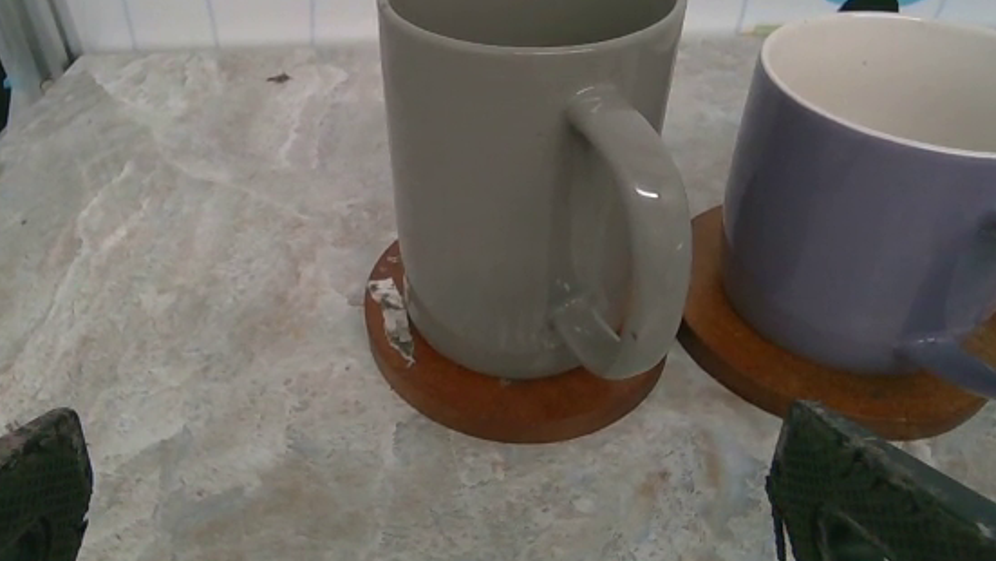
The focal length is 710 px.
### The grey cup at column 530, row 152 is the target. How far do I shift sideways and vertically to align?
2.5 cm to the right and 0.5 cm up, roughly.

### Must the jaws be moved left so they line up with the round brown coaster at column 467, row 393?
No.

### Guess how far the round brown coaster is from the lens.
22.4 cm.

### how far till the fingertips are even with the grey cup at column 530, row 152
Estimated 8.6 cm.

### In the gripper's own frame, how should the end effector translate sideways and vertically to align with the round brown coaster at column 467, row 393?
Aligning the claw with the round brown coaster at column 467, row 393 in the tool frame takes 1.3 cm to the right and 8.4 cm down.

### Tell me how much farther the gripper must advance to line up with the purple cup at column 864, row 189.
9.3 cm from the fingertips.

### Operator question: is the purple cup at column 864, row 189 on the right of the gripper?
Yes.

